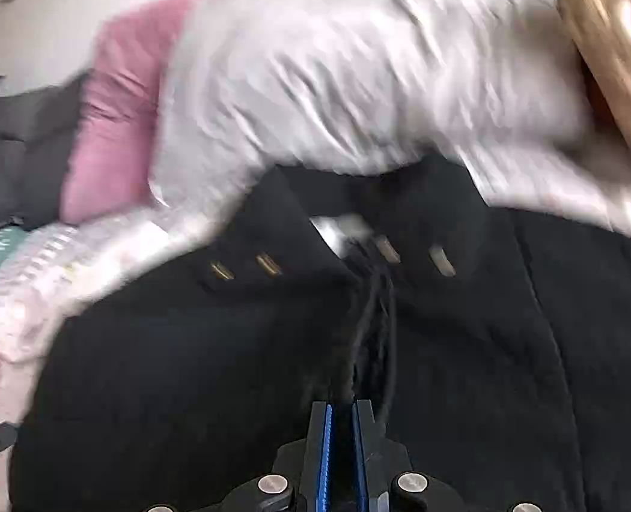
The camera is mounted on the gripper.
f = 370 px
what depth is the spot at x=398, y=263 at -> ~26.4 cm
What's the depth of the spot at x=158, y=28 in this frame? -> ~70.2 cm
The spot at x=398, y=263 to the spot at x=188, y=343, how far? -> ~16.9 cm
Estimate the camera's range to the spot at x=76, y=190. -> ~78.9 cm
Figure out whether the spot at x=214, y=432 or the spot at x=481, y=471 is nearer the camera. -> The spot at x=481, y=471
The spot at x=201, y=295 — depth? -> ~30.9 cm
